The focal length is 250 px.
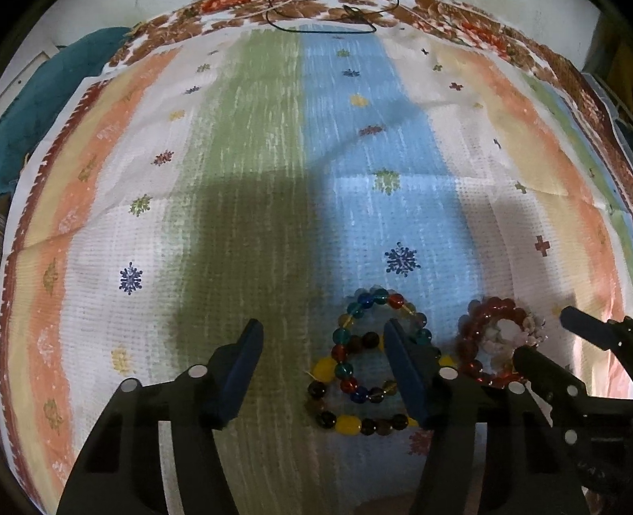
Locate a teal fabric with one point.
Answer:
(47, 96)

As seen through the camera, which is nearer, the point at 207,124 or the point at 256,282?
the point at 256,282

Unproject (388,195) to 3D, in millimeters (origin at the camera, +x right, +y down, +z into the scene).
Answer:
(51, -44, 167)

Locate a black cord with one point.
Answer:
(318,32)

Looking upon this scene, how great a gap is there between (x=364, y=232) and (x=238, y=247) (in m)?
0.081

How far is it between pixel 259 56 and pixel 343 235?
11.37 inches

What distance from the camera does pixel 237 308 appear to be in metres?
0.138

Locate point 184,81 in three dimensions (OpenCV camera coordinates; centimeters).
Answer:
(-17.5, -23.3, 23.4)

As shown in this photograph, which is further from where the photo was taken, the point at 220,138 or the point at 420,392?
the point at 220,138

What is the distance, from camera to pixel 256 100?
20.8 centimetres

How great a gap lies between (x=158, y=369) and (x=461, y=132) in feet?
1.029

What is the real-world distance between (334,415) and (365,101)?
0.260m

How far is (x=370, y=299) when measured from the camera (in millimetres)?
140

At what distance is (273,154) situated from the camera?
0.595ft

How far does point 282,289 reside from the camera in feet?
0.473

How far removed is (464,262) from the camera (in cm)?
14.9

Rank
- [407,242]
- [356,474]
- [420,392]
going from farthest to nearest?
1. [407,242]
2. [356,474]
3. [420,392]

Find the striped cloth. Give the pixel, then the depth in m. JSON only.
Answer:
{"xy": [253, 165], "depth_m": 0.177}

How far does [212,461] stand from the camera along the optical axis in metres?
0.041

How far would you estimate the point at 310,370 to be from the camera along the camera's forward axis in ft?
0.416
